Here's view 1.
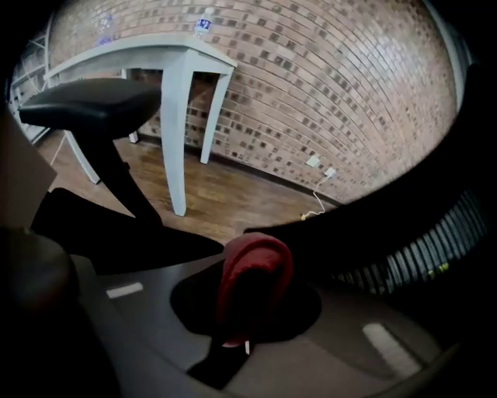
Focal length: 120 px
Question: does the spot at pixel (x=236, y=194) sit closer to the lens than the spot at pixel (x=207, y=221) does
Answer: No.

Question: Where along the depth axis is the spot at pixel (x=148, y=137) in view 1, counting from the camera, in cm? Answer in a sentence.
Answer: It's roughly 80.0 centimeters from the lens.

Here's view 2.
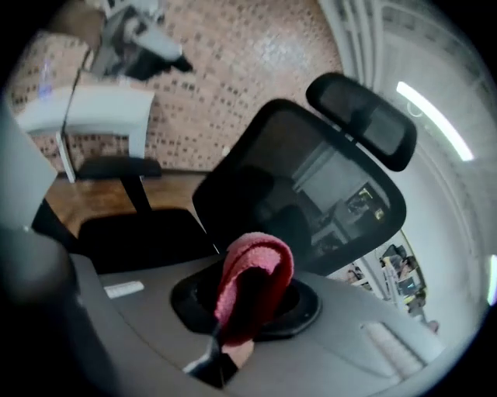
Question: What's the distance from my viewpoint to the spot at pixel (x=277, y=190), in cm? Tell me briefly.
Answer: About 30.9 centimeters.

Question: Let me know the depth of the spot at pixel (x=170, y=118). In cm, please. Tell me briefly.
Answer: Estimated at 74.5 centimeters.

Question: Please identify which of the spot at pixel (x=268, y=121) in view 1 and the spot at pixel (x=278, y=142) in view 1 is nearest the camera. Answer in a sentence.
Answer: I'd say the spot at pixel (x=268, y=121) in view 1.

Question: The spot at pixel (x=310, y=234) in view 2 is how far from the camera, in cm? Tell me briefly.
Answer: 25.4 centimeters or so.

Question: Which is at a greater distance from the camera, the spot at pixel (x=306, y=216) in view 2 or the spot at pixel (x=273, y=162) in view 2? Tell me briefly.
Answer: The spot at pixel (x=273, y=162) in view 2.

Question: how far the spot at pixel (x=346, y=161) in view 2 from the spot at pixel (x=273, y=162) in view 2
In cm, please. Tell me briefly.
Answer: 19.9 centimeters or so.

